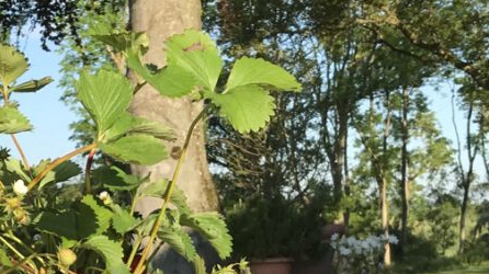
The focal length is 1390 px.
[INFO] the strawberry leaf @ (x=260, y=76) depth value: 1195 mm
